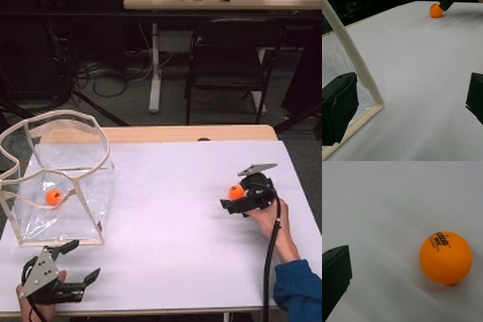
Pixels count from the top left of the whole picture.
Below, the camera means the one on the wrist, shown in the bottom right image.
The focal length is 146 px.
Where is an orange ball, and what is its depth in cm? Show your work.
Position in the image: (446, 257)
Opposite edges: (421, 245), (470, 270)
Size in pixels = √((470 − 421)² + (270 − 245)²) = 55 px
Real size ≈ 3.8 cm
Depth = focal length × real size ÷ size in pixels = 146 × 3.8 ÷ 55 = 10.1 cm
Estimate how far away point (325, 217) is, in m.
0.153
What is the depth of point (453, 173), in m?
0.178
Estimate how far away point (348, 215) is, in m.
0.154
